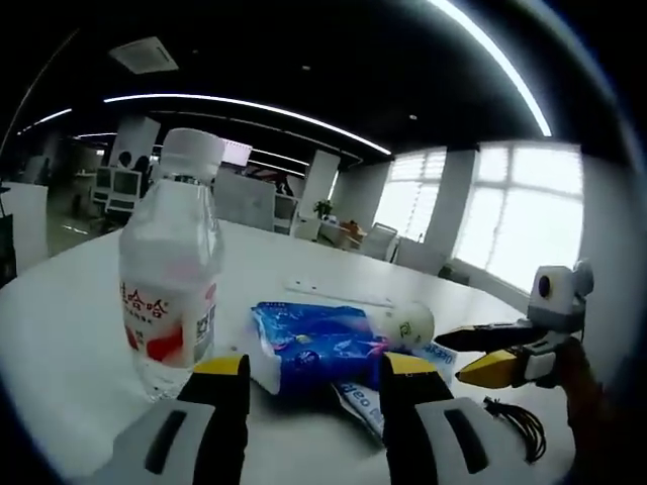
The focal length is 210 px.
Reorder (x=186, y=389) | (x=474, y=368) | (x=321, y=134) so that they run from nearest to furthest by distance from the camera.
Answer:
1. (x=186, y=389)
2. (x=474, y=368)
3. (x=321, y=134)

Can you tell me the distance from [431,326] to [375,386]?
0.382 ft

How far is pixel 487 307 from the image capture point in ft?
2.573

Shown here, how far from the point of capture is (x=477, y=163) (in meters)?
2.178

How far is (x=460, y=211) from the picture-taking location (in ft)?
7.940

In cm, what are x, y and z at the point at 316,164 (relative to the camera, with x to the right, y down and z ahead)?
(-5.3, -254.6, 549.6)

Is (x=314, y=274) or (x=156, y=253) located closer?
(x=156, y=253)

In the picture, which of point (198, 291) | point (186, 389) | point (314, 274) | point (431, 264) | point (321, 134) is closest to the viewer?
point (186, 389)

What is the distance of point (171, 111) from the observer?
350.1cm

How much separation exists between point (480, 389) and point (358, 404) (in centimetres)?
23.2

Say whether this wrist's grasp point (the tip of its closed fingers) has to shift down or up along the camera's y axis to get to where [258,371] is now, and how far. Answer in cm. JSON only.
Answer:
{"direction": "down", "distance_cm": 3.0}

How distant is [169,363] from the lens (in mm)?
81

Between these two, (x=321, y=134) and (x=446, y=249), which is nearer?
(x=446, y=249)

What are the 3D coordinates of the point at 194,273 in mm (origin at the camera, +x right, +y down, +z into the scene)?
(-54, 7, 82)

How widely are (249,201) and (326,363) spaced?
4.326 feet

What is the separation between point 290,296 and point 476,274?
8.202ft

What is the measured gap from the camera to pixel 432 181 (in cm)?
312.3

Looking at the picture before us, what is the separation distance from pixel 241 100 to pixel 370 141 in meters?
2.716

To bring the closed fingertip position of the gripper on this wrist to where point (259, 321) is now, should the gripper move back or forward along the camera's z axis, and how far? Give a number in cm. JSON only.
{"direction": "forward", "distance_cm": 3.0}

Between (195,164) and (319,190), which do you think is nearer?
(195,164)

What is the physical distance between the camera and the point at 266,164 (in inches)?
204.96

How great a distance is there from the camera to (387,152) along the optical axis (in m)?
4.029

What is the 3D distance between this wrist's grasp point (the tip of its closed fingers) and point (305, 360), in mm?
23

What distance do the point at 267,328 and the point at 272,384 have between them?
0.141 feet

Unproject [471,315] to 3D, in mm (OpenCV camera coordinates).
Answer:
(521, 199, 577)

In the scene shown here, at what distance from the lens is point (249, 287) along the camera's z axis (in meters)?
0.355

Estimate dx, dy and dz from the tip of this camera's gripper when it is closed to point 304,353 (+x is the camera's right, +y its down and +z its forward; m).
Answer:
(-0.007, 0.017, 0.016)
